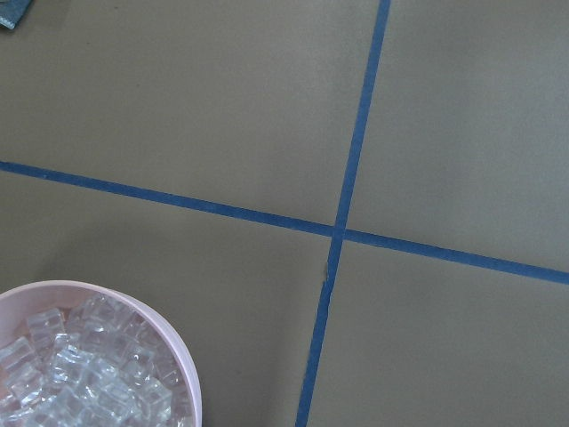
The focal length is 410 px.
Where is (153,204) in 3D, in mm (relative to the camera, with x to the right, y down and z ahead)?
(-126, -8, 392)

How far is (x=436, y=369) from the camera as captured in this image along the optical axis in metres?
0.36

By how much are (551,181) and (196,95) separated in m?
0.34

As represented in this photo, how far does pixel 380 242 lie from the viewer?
0.37 m

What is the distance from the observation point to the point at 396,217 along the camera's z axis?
1.222ft

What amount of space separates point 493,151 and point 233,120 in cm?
24.2

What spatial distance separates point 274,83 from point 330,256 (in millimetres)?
174

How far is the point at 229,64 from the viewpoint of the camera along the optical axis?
400 millimetres

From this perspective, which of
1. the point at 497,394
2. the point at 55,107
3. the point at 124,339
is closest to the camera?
the point at 124,339

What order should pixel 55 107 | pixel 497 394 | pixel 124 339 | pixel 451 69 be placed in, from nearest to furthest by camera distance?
pixel 124 339 → pixel 497 394 → pixel 451 69 → pixel 55 107

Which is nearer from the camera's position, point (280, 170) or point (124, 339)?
point (124, 339)

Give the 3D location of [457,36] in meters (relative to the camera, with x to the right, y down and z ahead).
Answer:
(0.161, -0.166, 0.386)

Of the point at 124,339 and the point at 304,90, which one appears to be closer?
the point at 124,339

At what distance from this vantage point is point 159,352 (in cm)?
32.2

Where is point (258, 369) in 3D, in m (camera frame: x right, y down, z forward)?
(-0.024, 0.141, 0.368)

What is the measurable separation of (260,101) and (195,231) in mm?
139

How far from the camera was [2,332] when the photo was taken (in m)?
0.33

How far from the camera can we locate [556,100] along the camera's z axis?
37.3 centimetres

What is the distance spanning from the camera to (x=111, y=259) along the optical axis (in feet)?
1.27

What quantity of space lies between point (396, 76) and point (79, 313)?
348 millimetres

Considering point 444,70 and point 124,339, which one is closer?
point 124,339

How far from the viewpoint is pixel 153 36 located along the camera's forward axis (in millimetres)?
410

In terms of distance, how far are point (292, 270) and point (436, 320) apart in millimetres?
134
